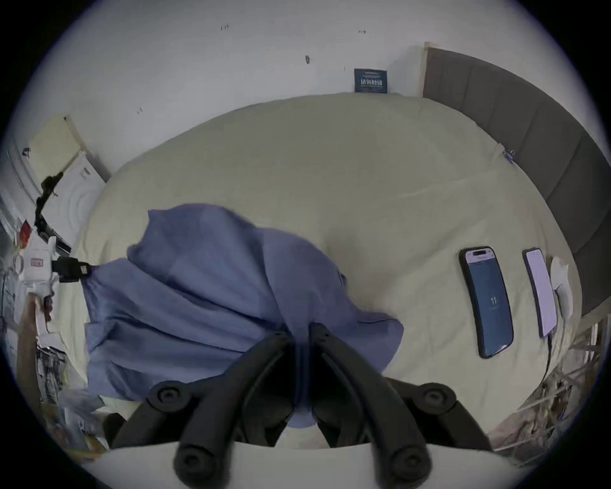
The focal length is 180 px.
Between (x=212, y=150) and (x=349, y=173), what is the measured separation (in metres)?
0.396

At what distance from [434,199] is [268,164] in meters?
0.305

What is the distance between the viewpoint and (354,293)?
0.628ft

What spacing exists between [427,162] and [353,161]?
0.155 metres

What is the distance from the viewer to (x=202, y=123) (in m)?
0.726

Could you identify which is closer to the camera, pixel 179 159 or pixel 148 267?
pixel 148 267

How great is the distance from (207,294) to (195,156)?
1.458 feet

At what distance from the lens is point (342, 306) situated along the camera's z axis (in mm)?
173

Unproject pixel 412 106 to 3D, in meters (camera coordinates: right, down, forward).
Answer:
(0.395, -0.510, 0.460)

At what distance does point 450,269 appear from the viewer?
18.3cm

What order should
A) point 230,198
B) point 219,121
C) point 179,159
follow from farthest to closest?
1. point 219,121
2. point 179,159
3. point 230,198

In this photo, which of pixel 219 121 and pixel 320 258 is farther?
pixel 219 121

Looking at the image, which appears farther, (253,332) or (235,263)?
(235,263)

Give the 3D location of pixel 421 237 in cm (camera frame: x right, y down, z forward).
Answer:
(15.5, -0.9, 20.9)

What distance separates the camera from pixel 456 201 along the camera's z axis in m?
0.225

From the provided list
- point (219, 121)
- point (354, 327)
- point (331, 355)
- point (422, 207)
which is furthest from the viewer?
point (219, 121)

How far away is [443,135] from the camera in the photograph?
326 mm

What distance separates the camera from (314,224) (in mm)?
243

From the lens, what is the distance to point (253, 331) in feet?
0.595

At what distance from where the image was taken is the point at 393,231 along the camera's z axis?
220 millimetres

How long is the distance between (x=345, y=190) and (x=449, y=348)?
258 mm

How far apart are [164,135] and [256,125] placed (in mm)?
812

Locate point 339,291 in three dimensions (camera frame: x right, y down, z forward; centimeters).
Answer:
(3.5, 4.8, 18.1)
